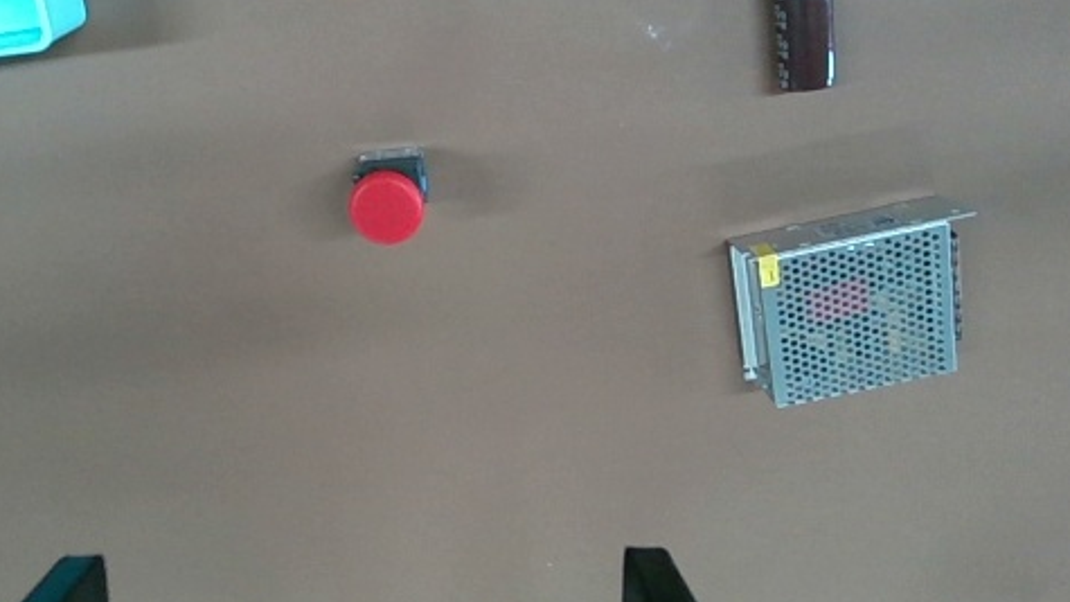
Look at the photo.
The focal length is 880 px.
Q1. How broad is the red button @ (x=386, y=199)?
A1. 1.4 inches

